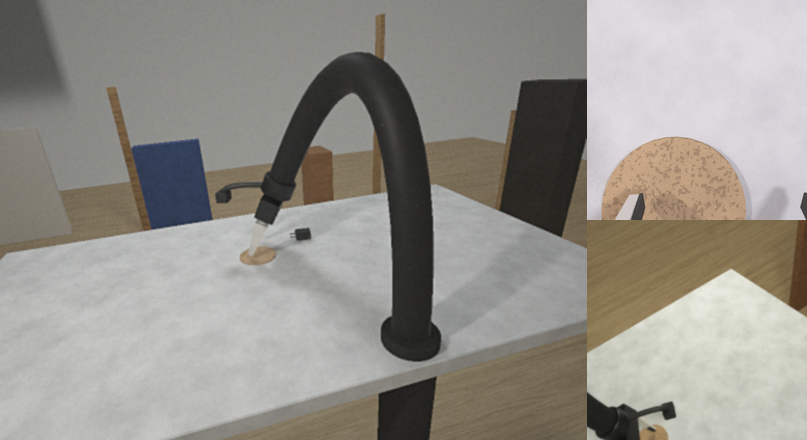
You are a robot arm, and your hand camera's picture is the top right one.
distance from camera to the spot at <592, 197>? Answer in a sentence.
The photo places the spot at <592, 197> at a depth of 0.139 metres.
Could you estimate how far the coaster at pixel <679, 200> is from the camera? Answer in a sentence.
From the lens, the coaster at pixel <679, 200> is about 0.134 metres away.
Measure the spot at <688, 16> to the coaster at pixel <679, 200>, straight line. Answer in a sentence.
The estimated distance from the coaster at pixel <679, 200> to the spot at <688, 16> is 0.115 metres.
